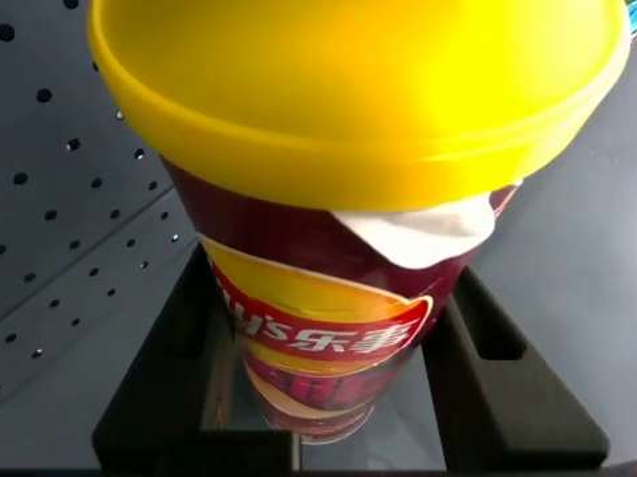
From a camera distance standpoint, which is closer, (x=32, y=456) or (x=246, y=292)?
(x=246, y=292)

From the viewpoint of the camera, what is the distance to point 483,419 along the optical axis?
70mm

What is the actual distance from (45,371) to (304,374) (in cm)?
20.9

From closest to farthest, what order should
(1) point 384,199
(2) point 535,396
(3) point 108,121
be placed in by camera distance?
(1) point 384,199, (2) point 535,396, (3) point 108,121

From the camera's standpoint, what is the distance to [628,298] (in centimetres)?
24.9

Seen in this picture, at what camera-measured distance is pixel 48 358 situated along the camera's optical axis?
236mm

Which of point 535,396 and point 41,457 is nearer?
point 535,396

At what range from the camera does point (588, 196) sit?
11.56 inches

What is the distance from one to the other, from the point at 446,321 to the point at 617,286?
0.721 feet

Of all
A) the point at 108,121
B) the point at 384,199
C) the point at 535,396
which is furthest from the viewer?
the point at 108,121

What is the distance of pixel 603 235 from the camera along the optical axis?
0.275 m

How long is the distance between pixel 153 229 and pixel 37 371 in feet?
0.338

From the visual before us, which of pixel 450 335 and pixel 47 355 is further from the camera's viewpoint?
pixel 47 355

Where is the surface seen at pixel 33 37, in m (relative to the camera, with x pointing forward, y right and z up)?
(0.162, -0.112, 0.079)

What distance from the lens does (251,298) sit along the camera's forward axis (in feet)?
0.237

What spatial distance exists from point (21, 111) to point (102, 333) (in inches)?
5.14

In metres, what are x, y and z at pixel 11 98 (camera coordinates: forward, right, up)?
(0.166, -0.125, 0.057)

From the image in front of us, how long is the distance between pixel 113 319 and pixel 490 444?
0.772 feet

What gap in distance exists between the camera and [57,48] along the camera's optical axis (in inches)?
6.71

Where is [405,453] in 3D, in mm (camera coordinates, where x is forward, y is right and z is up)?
(205, 41, -103)

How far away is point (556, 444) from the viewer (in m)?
0.064

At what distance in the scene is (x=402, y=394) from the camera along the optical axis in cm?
22.1

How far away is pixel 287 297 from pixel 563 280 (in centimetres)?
24.0
